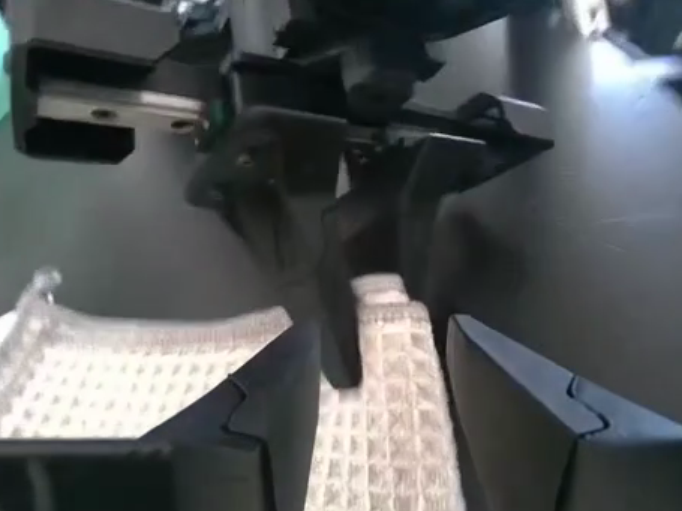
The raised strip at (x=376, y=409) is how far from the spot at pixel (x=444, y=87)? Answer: roughly 24.7 cm
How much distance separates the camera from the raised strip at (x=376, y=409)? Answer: roughly 15.0 cm
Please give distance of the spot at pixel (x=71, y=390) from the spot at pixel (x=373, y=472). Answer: roughly 12.5 cm
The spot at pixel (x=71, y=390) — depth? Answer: roughly 18.9 cm
